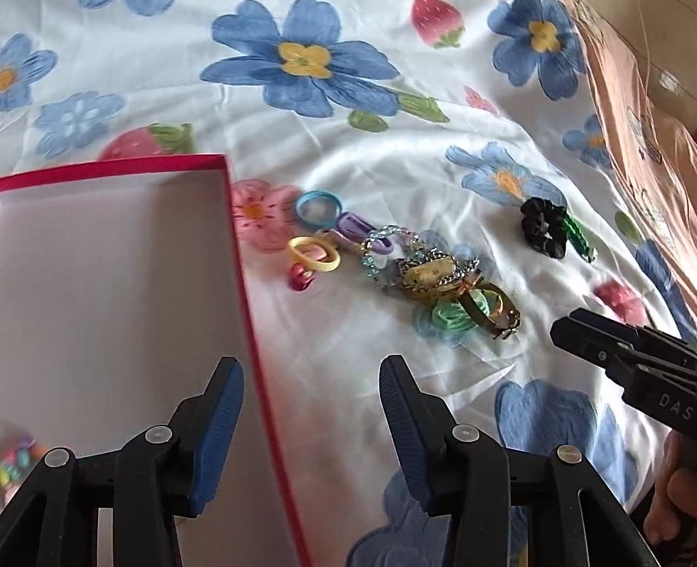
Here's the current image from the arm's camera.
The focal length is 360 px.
Along the camera's viewing axis, the spot at <373, 221> is 12.8 in out.
The depth of the red-rimmed white box at <168, 262> is 9.3 in.
The distance from the camera to the spot at <96, 61> comes out to 13.6 in.
The range from the camera to the spot at <57, 180> is 9.0 in.
